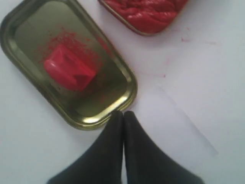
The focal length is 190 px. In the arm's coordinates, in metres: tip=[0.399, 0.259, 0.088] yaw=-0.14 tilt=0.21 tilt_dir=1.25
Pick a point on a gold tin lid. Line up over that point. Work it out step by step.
Gold tin lid: pixel (34, 22)
Spot straight below the gripper: (117, 101)
Gap right in the image ≈ -0.083 m
Gap up in the image ≈ 0.078 m
Image right, in the arm's axes = (cos(yaw), sin(yaw)) = (cos(-0.14), sin(-0.14)) = (0.990, -0.140)
Image up, in the arm's axes = (-sin(yaw), cos(yaw)) = (0.140, 0.990)
Move = gap right * image right + gap up * image up = -0.083 * (0.990, -0.140) + 0.078 * (0.140, 0.990) = (-0.071, 0.089) m
New position = tip + move = (0.399, 0.259) + (-0.071, 0.089) = (0.328, 0.348) m
Length of the move = sqrt((-0.071)^2 + 0.089^2) = 0.114 m
Lined up already (within 0.02 m)? 0.114 >= 0.02, so no
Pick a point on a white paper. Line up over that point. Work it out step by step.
White paper: pixel (172, 126)
Spot straight below the gripper: (117, 101)
Gap right in the image ≈ 0.060 m
Gap up in the image ≈ -0.027 m
Image right, in the arm's axes = (cos(yaw), sin(yaw)) = (cos(-0.14), sin(-0.14)) = (0.990, -0.140)
Image up, in the arm's axes = (-sin(yaw), cos(yaw)) = (0.140, 0.990)
Move = gap right * image right + gap up * image up = 0.060 * (0.990, -0.140) + (-0.027) * (0.140, 0.990) = (0.056, -0.035) m
New position = tip + move = (0.399, 0.259) + (0.056, -0.035) = (0.455, 0.224) m
Length of the move = sqrt(0.056^2 + (-0.035)^2) = 0.066 m
Lined up already (within 0.02 m)? 0.066 >= 0.02, so no
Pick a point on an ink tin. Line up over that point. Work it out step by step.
Ink tin: pixel (149, 13)
Spot straight below the gripper: (117, 101)
Gap right in the image ≈ 0.029 m
Gap up in the image ≈ 0.088 m
Image right, in the arm's axes = (cos(yaw), sin(yaw)) = (cos(-0.14), sin(-0.14)) = (0.990, -0.140)
Image up, in the arm's axes = (-sin(yaw), cos(yaw)) = (0.140, 0.990)
Move = gap right * image right + gap up * image up = 0.029 * (0.990, -0.140) + 0.088 * (0.140, 0.990) = (0.041, 0.083) m
New position = tip + move = (0.399, 0.259) + (0.041, 0.083) = (0.440, 0.342) m
Length of the move = sqrt(0.041^2 + 0.083^2) = 0.093 m
Lined up already (within 0.02 m)? 0.093 >= 0.02, so no
